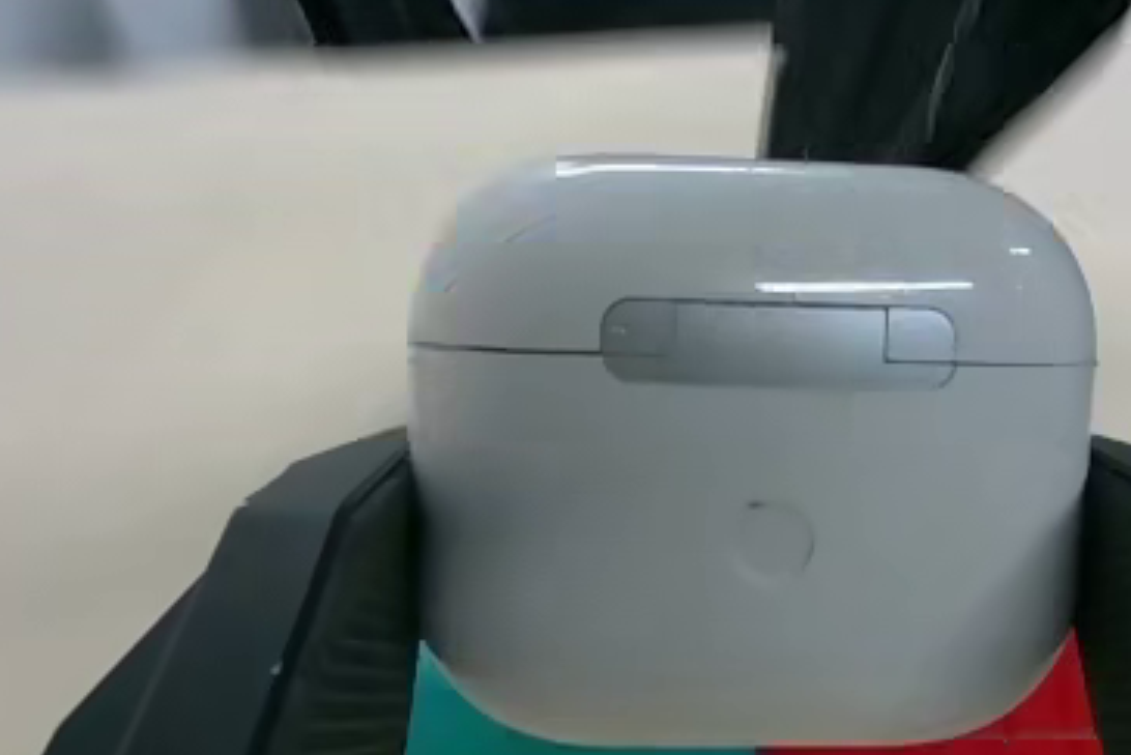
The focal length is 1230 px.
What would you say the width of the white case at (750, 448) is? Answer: Around 5.1 centimeters
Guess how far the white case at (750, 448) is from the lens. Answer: Around 9.0 centimeters
